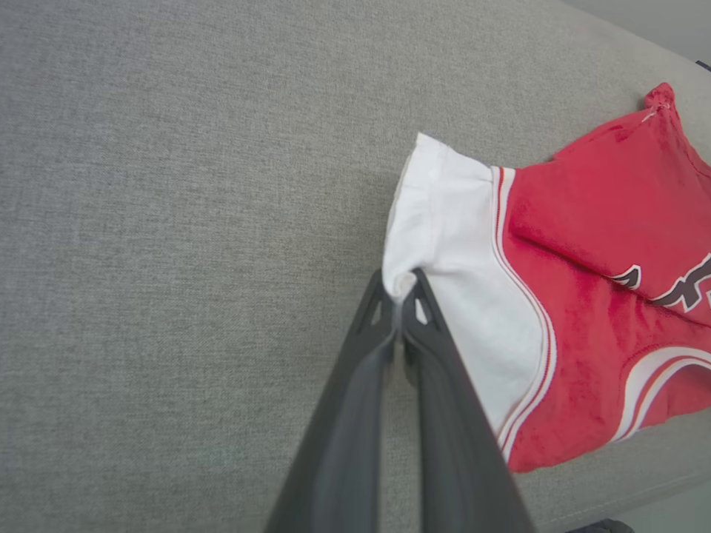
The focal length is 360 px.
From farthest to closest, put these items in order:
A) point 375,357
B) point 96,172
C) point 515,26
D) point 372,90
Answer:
1. point 515,26
2. point 372,90
3. point 96,172
4. point 375,357

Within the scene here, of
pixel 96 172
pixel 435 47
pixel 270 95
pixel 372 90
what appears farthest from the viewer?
pixel 435 47

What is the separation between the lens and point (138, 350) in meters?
0.159

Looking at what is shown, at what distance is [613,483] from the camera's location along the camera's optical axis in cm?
21.6

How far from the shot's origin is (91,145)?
17.1cm

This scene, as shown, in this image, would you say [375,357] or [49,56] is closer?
[375,357]

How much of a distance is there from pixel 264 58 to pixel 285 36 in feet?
0.078

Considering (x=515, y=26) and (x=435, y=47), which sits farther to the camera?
(x=515, y=26)

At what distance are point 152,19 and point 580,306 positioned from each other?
0.297 metres

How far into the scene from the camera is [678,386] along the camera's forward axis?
217 millimetres

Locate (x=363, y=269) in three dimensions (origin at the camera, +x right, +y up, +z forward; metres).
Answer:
(0.004, -0.002, 0.192)

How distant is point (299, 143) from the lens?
0.200 metres

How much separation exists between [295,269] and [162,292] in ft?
0.191

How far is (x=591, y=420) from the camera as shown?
184mm

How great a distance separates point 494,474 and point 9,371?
18.0 cm

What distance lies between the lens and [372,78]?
227 mm

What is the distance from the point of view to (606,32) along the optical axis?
37.3 centimetres

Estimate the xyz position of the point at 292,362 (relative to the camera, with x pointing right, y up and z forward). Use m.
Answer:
(-0.029, -0.045, 0.174)

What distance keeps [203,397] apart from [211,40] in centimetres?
18.9

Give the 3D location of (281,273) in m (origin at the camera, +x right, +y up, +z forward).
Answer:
(-0.036, -0.003, 0.180)

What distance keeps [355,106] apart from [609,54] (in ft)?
1.076

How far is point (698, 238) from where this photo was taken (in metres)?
0.252

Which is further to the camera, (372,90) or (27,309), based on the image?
(372,90)
